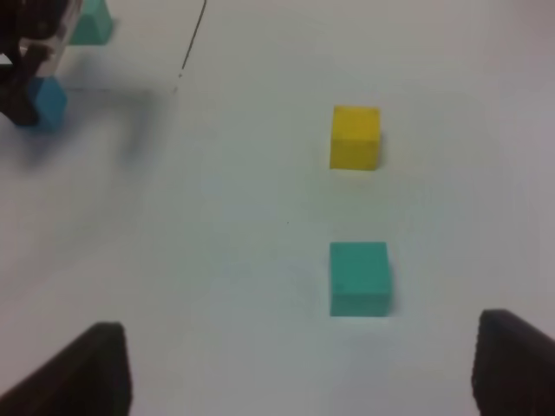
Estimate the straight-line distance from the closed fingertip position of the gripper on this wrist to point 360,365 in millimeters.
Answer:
253

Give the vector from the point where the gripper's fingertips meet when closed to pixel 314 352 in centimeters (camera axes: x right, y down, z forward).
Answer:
(2.2, 6.7, 24.3)

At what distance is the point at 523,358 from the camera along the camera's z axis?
97mm

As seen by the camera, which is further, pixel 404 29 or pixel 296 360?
pixel 404 29

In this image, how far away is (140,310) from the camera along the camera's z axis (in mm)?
389

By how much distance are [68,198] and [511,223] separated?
1.225 feet

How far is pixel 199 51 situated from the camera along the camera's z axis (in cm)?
58.6

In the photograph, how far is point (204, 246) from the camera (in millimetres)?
422

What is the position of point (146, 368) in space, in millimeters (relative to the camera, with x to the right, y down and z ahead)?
(-89, 108, 361)

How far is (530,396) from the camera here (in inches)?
3.78

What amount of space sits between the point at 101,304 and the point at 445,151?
32.0cm

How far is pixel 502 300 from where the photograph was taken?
0.381 m

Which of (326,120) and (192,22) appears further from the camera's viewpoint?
(192,22)

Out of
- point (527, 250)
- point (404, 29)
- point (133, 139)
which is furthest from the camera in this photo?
point (404, 29)

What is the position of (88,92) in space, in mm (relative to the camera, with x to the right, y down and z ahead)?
(-195, -124, 550)

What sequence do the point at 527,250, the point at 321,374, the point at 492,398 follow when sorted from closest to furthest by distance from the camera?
1. the point at 492,398
2. the point at 321,374
3. the point at 527,250

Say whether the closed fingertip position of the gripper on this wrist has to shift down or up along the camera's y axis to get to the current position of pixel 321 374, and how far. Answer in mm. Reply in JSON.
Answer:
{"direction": "down", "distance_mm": 79}

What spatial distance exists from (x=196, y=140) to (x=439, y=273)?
9.89 inches

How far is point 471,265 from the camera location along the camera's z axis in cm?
40.0

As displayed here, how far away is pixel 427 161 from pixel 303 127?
0.119m

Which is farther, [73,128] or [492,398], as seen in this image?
[73,128]

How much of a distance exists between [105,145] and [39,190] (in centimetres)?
7.2

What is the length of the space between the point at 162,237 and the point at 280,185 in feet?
0.362

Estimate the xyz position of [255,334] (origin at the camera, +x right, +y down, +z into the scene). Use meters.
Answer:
(-0.014, 0.088, 0.373)

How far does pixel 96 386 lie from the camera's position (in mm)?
101

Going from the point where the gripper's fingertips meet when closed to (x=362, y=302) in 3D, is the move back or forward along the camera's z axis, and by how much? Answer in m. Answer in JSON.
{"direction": "forward", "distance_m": 0.243}

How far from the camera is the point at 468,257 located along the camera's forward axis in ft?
1.326
